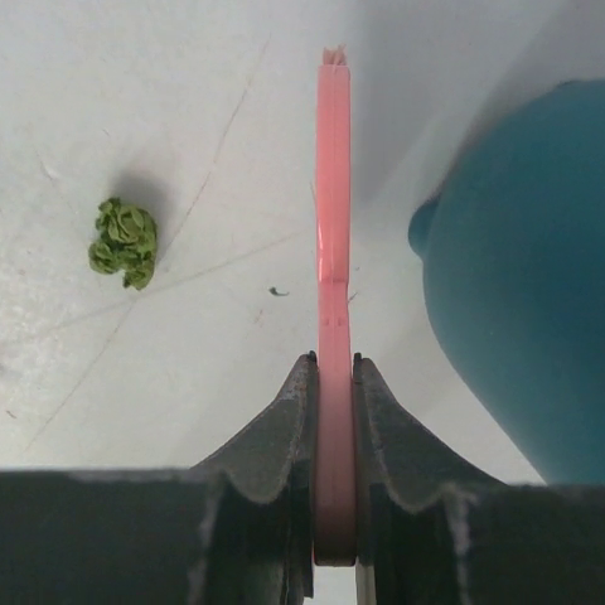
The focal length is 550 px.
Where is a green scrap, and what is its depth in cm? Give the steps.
Location: (124, 246)
Opposite edges: (97, 236), (157, 250)
Size in pixels = √((157 − 97)² + (250 − 236)²) = 62 px
Actual size ≈ 2.9 cm
Depth = focal length × actual size / size in pixels = 550 × 2.9 / 62 = 25.7 cm
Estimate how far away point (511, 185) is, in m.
0.255
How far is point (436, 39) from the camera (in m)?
0.288
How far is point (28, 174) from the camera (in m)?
0.248
